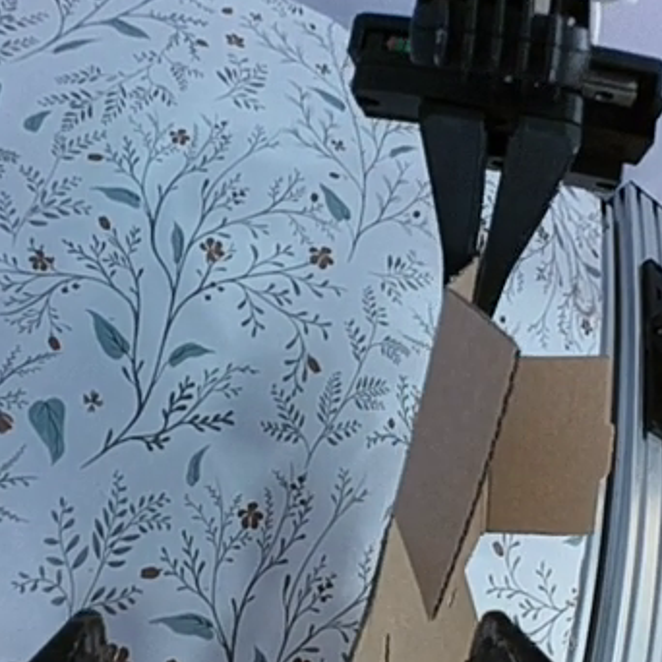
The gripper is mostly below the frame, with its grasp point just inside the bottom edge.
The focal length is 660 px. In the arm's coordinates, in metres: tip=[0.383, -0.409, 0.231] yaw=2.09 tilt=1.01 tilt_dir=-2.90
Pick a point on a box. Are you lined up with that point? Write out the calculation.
Box: at (498, 415)
Where the gripper would land if it went straight down: (97, 642)
Offset right in the image ≈ 0.045 m
Offset up in the image ≈ 0.045 m
Image right, in the arm's axes = (cos(yaw), sin(yaw)) = (cos(2.09), sin(2.09)) = (-0.496, 0.868)
Image up, in the arm's axes = (-sin(yaw), cos(yaw)) = (-0.868, -0.496)
Move = offset right × image right + offset up × image up = 0.045 × (-0.496, 0.868) + 0.045 × (-0.868, -0.496) = (-0.061, 0.017) m
New position = tip + move = (0.383, -0.409) + (-0.061, 0.017) = (0.322, -0.392) m
Distance to move = √((-0.061)² + 0.017²) = 0.063 m
Lined up (within 0.02 m)? 0.063 ≥ 0.02, so no
